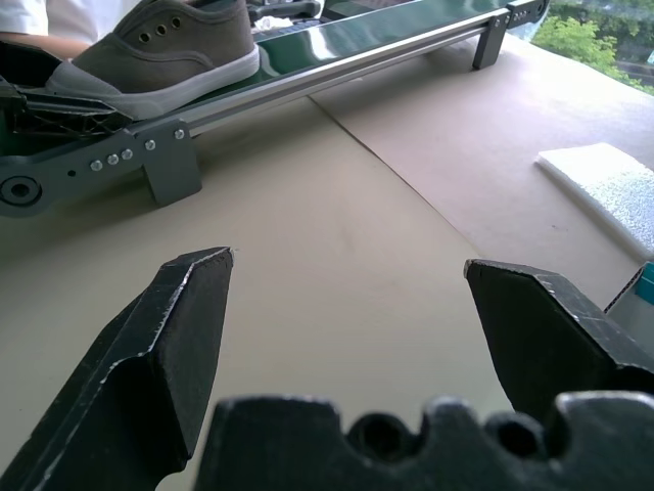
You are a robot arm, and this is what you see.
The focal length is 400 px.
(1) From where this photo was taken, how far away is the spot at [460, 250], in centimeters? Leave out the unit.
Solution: 30.7
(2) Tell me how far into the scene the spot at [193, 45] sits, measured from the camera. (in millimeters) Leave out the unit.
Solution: 302
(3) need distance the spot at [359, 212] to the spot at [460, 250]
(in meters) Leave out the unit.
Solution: 0.085
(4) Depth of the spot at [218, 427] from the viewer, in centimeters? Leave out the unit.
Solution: 4.8
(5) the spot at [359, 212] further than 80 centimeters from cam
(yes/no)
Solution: No
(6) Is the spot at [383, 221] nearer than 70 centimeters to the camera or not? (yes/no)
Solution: Yes
